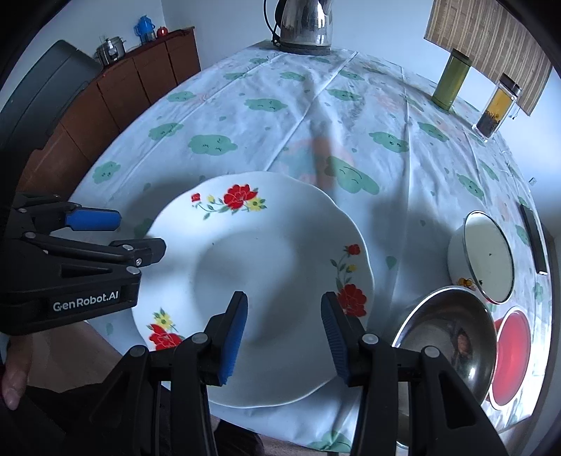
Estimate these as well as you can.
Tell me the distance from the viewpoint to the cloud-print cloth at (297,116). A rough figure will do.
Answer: Around 11 inches.
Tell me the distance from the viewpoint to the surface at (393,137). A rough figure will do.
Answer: Around 11 inches.
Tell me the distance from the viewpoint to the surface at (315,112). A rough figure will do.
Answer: Around 11 inches.
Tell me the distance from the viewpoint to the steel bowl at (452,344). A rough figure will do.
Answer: Around 5 inches.
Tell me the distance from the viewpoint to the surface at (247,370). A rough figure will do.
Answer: Around 5 inches.
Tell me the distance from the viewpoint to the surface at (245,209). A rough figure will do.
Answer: Around 7 inches.
